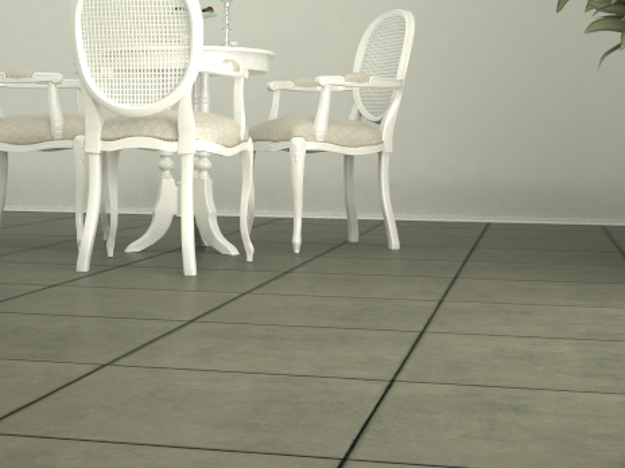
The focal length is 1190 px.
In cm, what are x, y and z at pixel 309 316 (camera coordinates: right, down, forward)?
(-1, 21, 319)

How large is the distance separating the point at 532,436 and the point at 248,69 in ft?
9.82

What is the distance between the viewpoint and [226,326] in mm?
3009

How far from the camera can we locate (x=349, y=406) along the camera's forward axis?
2139 millimetres

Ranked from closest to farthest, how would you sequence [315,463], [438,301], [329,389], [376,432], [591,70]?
[315,463]
[376,432]
[329,389]
[438,301]
[591,70]

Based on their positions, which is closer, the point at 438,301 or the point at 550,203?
the point at 438,301

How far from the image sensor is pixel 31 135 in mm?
4860

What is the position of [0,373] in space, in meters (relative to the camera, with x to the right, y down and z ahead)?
(-0.61, 0.27, 2.37)

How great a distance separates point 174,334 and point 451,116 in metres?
4.43

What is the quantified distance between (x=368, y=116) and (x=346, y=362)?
299cm

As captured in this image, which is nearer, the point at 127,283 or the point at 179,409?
the point at 179,409

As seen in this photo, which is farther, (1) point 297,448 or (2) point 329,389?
(2) point 329,389

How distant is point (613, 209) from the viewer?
693cm

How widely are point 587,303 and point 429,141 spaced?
3.61 meters

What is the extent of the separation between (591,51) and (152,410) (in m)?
5.33

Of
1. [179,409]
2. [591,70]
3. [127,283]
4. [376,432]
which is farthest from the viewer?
[591,70]

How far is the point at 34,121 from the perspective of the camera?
193 inches

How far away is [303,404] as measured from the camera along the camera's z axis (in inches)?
84.7

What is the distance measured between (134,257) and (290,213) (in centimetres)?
265

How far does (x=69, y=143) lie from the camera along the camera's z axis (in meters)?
4.85

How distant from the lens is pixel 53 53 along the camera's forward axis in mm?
7482

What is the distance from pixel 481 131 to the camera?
7026 mm

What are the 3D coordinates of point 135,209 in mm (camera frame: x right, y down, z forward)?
(-1106, -152, 7448)
